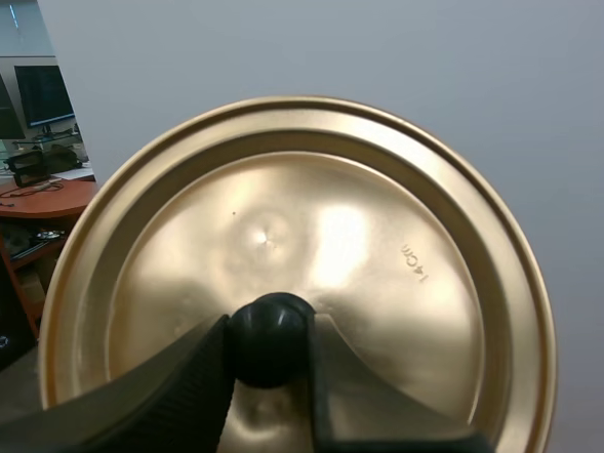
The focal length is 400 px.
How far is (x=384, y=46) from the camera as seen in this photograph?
343 mm

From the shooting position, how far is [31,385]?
1758 mm

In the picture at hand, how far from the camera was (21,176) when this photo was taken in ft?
7.053

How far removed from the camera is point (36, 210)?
176.1 centimetres

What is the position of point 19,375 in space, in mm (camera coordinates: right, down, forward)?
(-1275, 676, 1814)

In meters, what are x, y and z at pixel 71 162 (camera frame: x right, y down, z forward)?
(-1.392, -0.387, 2.431)

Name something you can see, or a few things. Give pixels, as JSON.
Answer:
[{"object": "gold lid", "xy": [296, 243]}]

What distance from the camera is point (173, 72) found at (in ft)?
1.380

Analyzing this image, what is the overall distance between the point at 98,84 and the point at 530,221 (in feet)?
1.564

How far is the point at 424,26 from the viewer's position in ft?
1.065

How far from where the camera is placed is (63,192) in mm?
2010

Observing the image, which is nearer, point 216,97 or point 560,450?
point 216,97

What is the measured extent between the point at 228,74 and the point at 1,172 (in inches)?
93.19

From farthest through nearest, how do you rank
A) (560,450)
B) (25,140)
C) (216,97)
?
(25,140) → (560,450) → (216,97)

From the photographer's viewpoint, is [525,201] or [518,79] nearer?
[518,79]

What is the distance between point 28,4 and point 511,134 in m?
3.221

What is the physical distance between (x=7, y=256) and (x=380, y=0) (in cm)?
213.9

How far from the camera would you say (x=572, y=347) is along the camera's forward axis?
0.390 m
